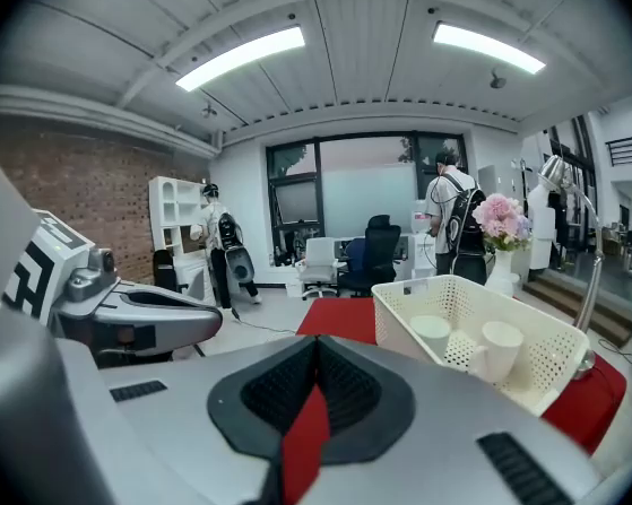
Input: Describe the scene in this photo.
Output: A wide-angle view shows a bright indoor workspace with a brick wall on the left, large windows at the back and long ceiling lights. Two people wearing packs on their backs stand in the room near office chairs and white shelving. In the foreground are grey robotic equipment and a red surface holding a pale basket, with flowers in a vase close by.
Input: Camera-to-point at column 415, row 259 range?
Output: Roughly 2.06 m from the viewpoint.
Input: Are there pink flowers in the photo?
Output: Yes, there are.
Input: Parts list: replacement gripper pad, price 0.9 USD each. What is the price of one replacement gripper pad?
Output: 0.9 USD
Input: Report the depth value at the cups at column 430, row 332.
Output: About 0.25 m.
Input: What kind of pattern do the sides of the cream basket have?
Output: The basket's sides are covered in small holes.
